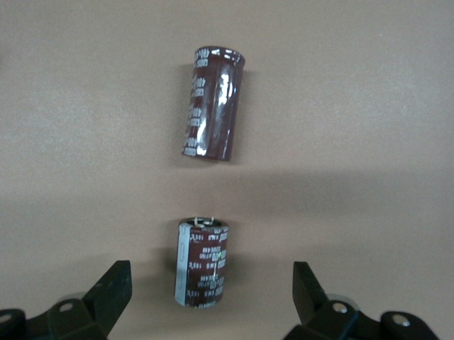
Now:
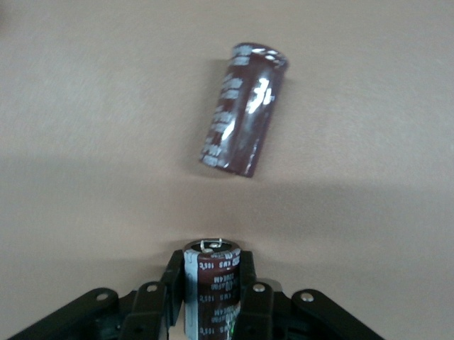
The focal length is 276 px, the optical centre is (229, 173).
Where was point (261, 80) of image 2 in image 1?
[222, 76]
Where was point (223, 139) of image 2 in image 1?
[198, 131]
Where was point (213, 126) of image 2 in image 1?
[188, 122]
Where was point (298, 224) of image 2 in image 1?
[279, 197]
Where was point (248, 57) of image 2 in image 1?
[207, 58]
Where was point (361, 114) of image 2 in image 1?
[319, 91]
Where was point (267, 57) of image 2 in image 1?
[224, 56]
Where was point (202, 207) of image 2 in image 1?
[192, 195]
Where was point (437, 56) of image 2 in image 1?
[377, 30]
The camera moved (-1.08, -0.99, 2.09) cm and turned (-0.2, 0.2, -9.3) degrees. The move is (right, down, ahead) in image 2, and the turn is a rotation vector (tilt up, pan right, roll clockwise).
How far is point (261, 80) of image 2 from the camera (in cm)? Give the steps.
Same point in image 1: (222, 76)
Lens distortion: small
With the camera's turn undone = (222, 76) rotated by (0.2, -0.2, 9.3) degrees = (237, 75)
Disparity in x = 237 - 261 = -24 px
Pixels from centre = 237 - 229 = 8 px
Depth = (focal length · move right - pixels from centre · move ahead) / disparity = (276 · (-1.08) - 8 · 2.09) / (-24) = (-298.08 - 16.72) / (-24) = -314.8 / (-24) = 13.1 cm
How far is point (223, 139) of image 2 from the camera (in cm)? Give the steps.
Same point in image 1: (198, 131)
Lens distortion: small
With the camera's turn undone = (198, 131) rotated by (0.2, -0.2, 9.3) degrees = (204, 125)
Disparity in x = 204 - 223 = -19 px
Pixels from centre = 204 - 229 = -25 px
Depth = (focal length · move right - pixels from centre · move ahead) / disparity = (276 · (-1.08) - (-25) · 2.09) / (-19) = (-298.08 - (-52.25)) / (-19) = -245.83 / (-19) = 12.9 cm
